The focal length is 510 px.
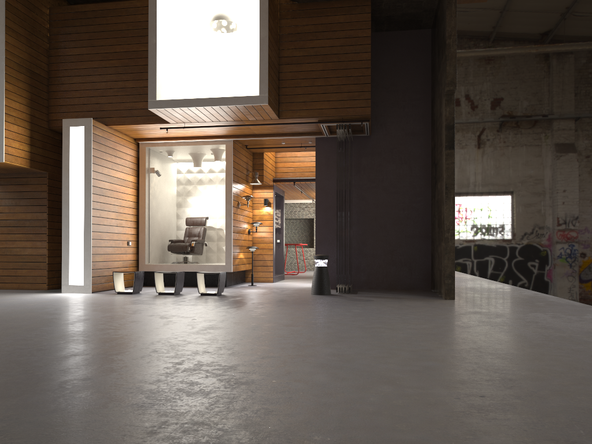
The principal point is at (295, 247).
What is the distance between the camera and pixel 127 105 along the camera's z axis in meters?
9.42

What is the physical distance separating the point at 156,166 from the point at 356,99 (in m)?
4.83

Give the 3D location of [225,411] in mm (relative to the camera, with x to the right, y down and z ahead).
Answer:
(-329, 769, 2395)

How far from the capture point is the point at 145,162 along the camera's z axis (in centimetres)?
1070

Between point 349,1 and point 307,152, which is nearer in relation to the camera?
point 349,1

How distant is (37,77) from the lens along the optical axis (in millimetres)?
9354

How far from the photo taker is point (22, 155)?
29.4 ft

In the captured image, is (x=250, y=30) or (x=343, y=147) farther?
(x=250, y=30)

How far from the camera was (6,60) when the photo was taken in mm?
8560

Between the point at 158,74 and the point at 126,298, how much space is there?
12.1 ft

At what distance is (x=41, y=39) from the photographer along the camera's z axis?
31.1ft

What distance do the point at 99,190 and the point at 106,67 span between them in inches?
91.1

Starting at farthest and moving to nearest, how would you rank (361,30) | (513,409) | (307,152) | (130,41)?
(307,152) → (130,41) → (361,30) → (513,409)

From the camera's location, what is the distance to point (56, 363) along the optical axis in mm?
3420

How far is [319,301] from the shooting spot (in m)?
7.64

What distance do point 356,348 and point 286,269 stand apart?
16.0m

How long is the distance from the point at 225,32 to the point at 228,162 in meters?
2.47

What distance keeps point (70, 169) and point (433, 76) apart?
684 cm

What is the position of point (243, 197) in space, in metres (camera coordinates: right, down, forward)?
(-1.13, -1.07, 10.91)

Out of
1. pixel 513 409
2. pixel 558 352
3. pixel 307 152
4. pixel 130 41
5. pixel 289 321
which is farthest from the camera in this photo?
pixel 307 152

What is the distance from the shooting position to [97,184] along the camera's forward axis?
9.20 meters

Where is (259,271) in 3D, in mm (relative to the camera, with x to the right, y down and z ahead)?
(-851, 561, 12066)

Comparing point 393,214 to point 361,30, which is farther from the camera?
point 393,214
